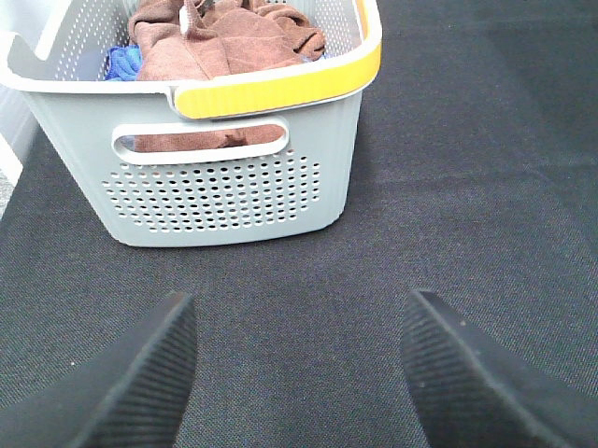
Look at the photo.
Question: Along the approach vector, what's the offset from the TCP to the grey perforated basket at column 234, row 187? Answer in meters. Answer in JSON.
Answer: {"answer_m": 0.248}

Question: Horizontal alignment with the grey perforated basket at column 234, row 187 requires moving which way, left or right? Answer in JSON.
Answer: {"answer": "left"}

